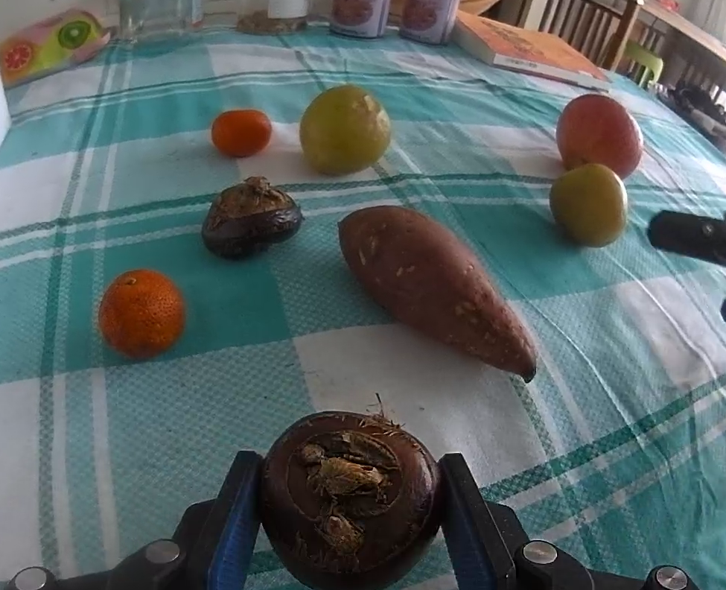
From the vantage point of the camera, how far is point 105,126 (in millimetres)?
268

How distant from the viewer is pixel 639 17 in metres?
2.019

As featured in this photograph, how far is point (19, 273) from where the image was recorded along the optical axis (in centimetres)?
17.2

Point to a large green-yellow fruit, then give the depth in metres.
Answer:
(343, 129), 0.228 metres

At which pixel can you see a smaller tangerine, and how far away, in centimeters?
(241, 132), 24.1 centimeters

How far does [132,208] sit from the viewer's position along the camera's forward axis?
0.211 meters

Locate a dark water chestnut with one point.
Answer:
(351, 503)

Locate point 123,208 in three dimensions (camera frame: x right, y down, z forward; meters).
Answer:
(-0.121, -0.047, 0.210)

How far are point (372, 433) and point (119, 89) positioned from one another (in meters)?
0.352

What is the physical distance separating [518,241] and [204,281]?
0.537 ft

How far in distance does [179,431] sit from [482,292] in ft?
0.385

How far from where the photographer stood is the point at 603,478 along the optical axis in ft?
0.494

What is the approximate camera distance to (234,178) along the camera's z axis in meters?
0.238

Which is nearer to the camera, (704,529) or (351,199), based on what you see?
(704,529)

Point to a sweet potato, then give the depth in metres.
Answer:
(431, 285), 0.165 metres

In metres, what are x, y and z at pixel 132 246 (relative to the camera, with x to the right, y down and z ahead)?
(-0.106, -0.025, 0.194)

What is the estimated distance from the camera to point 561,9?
1.820 m

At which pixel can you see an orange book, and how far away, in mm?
[532, 48], 498 mm

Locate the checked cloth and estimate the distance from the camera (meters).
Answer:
(174, 449), 0.135 meters

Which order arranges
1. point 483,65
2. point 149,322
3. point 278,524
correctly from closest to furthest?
point 278,524 < point 149,322 < point 483,65

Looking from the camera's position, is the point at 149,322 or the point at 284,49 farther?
the point at 284,49

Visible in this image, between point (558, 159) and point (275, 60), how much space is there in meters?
0.255

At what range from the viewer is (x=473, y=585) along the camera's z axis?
2.80 inches
